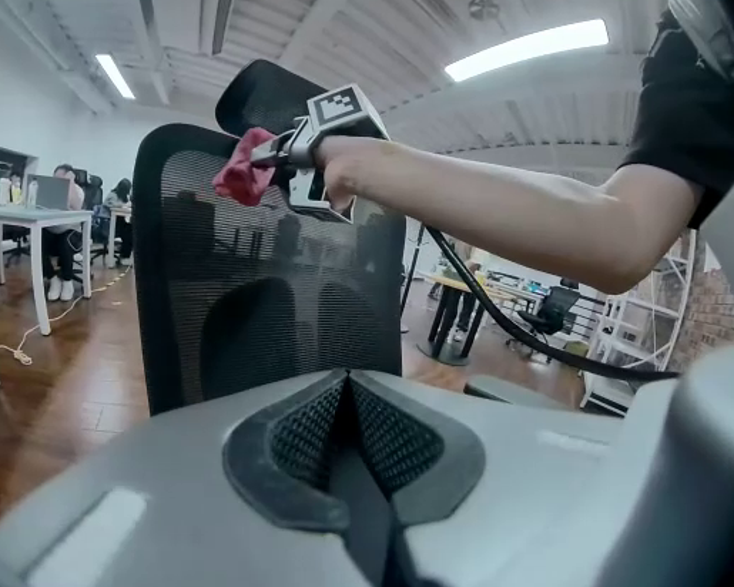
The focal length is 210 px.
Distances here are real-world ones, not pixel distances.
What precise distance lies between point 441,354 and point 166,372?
219.5 centimetres

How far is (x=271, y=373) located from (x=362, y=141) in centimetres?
30.6

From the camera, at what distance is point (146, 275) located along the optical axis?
0.17 m

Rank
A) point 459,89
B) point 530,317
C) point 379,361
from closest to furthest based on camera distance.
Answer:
point 379,361 < point 459,89 < point 530,317

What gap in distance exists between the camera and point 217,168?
0.764ft

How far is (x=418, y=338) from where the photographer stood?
2394 millimetres

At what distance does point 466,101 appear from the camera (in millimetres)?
1941

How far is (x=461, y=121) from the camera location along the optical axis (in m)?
2.40

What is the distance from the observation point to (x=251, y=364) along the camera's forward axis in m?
0.25

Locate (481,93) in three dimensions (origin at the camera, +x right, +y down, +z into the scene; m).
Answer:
(1.373, -2.207, 1.709)

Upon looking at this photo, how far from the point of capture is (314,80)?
1972mm

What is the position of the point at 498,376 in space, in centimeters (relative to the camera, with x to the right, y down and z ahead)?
(125.5, 81.1, 188.5)

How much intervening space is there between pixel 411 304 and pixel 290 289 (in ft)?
11.63

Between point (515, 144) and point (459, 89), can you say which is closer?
point (459, 89)

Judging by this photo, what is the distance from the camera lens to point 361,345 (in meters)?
0.37

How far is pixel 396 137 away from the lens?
10.784ft

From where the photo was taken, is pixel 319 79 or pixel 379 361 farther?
pixel 319 79

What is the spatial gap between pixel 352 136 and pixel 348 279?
0.741 feet

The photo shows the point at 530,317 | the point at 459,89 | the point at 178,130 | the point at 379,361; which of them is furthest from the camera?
the point at 530,317

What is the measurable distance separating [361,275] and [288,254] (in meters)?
0.14

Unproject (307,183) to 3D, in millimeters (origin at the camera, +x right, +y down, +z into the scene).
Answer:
(-65, -123, 214)

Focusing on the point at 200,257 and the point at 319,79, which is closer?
the point at 200,257

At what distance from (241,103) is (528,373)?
2.88 m
